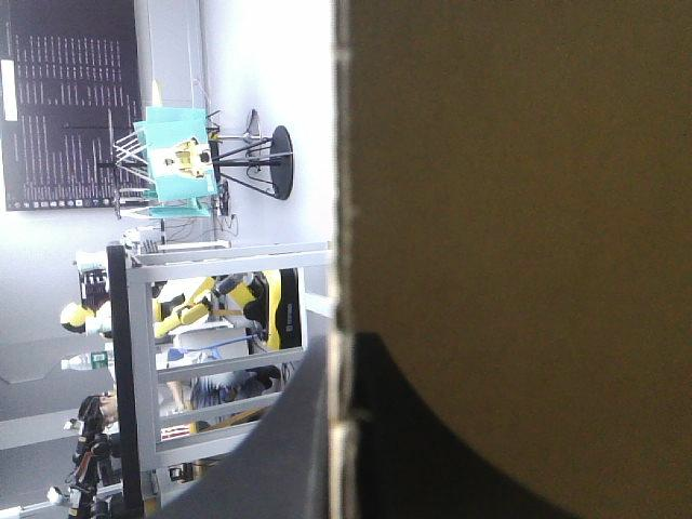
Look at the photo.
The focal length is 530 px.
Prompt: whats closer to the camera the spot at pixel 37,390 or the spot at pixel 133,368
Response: spot at pixel 133,368

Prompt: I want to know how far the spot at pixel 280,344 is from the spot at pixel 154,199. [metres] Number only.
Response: 1.19

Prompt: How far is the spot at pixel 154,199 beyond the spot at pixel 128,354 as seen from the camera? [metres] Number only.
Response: 1.79

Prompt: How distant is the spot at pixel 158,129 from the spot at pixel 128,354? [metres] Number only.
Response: 1.98

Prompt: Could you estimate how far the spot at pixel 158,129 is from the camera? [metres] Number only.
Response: 3.20

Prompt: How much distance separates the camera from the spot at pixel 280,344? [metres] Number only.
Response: 3.32

